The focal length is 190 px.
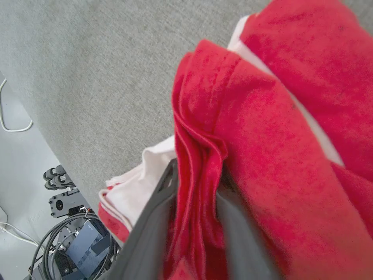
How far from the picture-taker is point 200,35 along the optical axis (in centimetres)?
10.4

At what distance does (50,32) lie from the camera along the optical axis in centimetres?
15.3

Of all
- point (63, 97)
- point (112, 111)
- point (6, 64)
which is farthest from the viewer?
point (6, 64)

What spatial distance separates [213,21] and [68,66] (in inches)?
4.51

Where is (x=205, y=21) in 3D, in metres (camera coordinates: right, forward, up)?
(0.010, 0.101, 0.064)

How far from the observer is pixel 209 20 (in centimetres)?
10.0

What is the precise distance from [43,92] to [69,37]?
57 mm

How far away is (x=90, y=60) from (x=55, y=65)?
0.042m

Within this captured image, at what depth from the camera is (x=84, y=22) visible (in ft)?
0.447

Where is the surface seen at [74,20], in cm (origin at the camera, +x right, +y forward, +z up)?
(-8.2, 14.0, 8.8)

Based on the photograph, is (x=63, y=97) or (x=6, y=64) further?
(x=6, y=64)

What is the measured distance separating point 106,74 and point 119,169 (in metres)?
0.067

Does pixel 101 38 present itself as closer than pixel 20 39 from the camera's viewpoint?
Yes

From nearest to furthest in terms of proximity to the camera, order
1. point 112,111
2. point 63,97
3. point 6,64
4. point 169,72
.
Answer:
point 169,72 → point 112,111 → point 63,97 → point 6,64

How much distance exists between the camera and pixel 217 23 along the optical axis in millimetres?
99

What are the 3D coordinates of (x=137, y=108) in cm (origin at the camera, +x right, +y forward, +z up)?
(-3.1, 12.4, 2.0)

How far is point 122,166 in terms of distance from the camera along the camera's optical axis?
0.450 ft

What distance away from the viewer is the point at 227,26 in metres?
0.098

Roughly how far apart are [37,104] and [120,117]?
0.102m

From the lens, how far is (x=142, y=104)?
12.2cm

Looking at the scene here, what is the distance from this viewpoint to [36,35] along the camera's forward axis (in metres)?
0.162

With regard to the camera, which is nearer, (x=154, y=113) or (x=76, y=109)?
(x=154, y=113)
